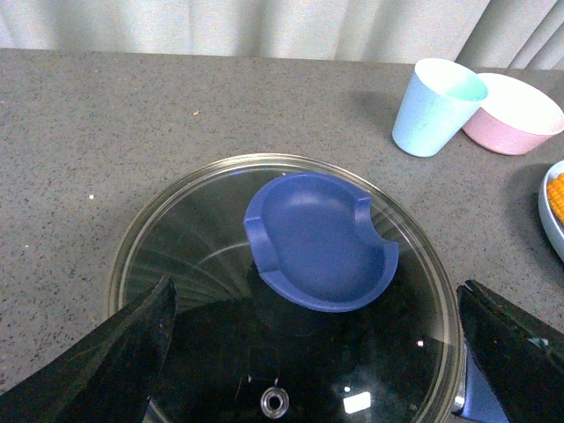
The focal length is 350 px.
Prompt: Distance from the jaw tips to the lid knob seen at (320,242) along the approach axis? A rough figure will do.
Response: Something like 4 centimeters.

